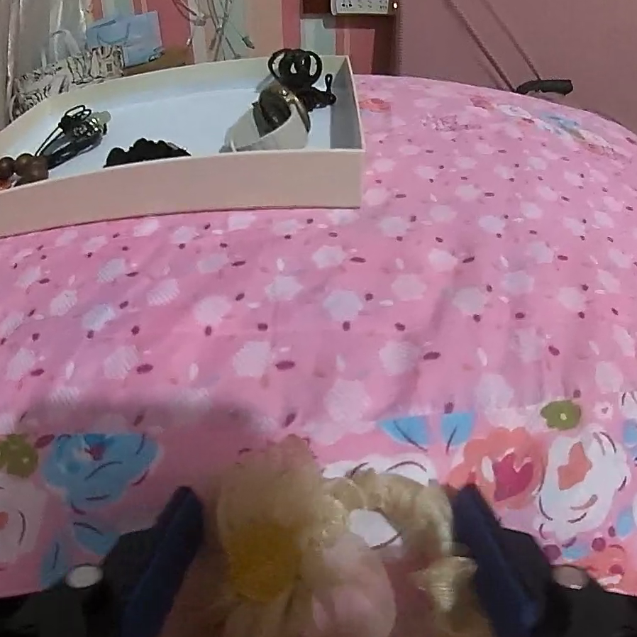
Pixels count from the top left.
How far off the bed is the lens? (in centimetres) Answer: 11.7
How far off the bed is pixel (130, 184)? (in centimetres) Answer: 2.2
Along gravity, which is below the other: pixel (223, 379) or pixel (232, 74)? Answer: pixel (223, 379)
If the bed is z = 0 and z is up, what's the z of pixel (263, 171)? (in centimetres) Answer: 2.2
